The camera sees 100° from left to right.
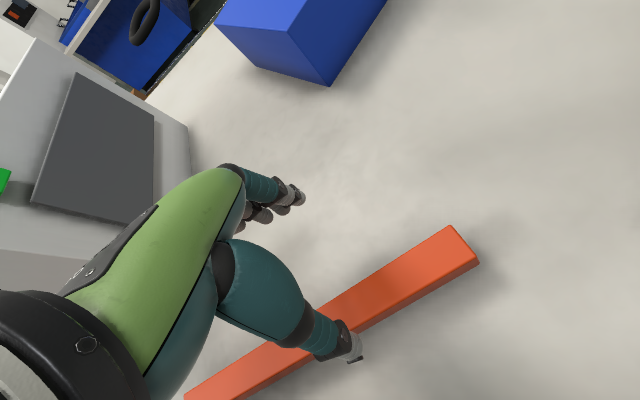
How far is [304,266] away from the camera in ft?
1.005

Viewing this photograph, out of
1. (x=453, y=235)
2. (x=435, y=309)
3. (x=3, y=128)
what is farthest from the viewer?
(x=3, y=128)

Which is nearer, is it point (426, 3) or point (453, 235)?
point (453, 235)

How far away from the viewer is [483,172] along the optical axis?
0.779 ft

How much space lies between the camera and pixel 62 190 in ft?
0.975

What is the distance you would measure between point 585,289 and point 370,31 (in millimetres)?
374

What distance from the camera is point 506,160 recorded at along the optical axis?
0.757 feet

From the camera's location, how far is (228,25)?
16.00 inches

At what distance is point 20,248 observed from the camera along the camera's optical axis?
0.822ft

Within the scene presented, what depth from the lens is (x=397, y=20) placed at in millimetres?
357

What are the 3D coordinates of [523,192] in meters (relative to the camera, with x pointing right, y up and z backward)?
(0.165, 0.006, -0.216)

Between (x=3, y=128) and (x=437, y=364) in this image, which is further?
(x=3, y=128)

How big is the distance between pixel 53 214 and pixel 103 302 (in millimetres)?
324

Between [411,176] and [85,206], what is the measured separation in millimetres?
366

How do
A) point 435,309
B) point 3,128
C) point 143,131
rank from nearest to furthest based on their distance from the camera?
point 435,309 → point 3,128 → point 143,131

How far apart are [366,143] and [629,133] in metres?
0.210

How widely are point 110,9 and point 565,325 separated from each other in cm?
380.0

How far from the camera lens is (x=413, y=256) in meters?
0.211

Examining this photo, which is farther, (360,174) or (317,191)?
(317,191)

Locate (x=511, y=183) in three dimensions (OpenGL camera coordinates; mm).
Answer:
(160, 14, -223)

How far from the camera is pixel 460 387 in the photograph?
0.197 metres

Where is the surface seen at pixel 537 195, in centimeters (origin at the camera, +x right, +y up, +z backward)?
(17.1, 0.4, -21.1)

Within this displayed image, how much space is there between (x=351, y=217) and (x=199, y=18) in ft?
14.181
